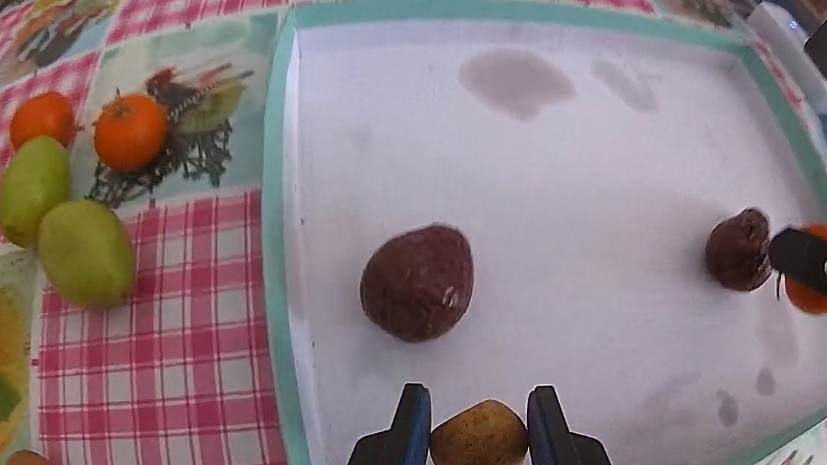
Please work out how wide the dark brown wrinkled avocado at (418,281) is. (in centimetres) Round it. 4 cm
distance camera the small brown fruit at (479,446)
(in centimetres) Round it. 11 cm
